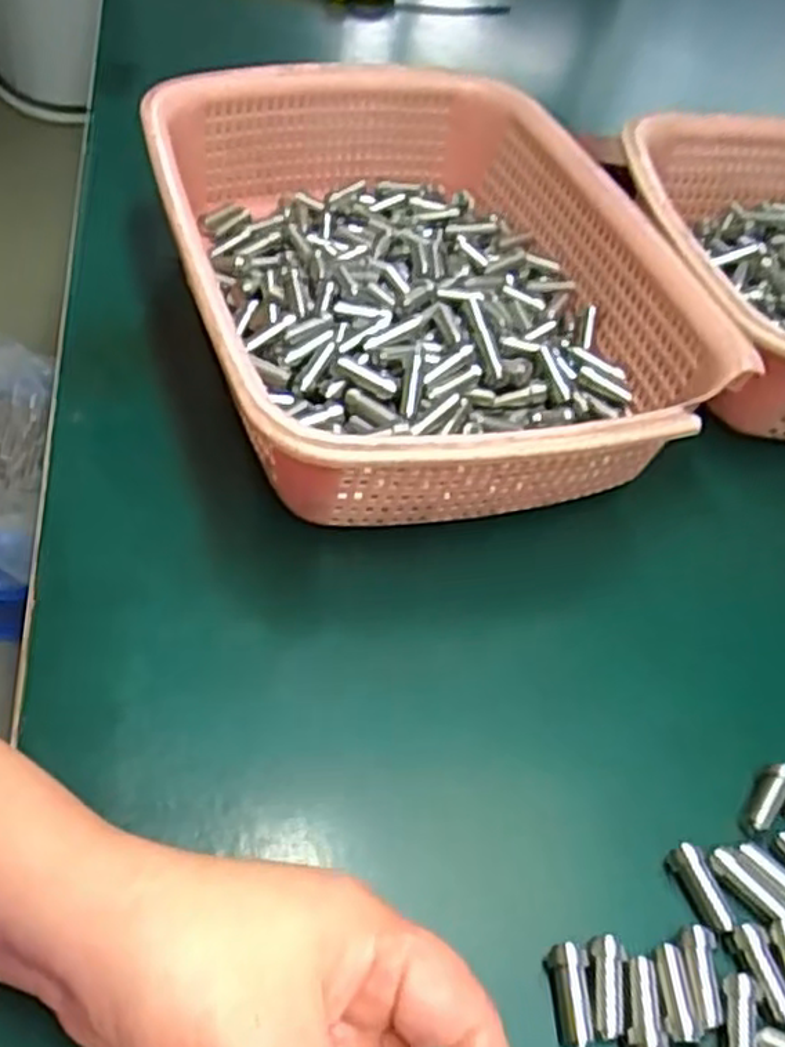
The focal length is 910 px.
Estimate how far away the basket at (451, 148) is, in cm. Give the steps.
Opposite edges: (209, 342), (751, 342)
Real size ~ 25.0 cm
Size in pixels = 751 - 209 = 542 px
Distance = focal length * real size / size in pixels = 910 * 25.0 / 542 = 42.0 cm
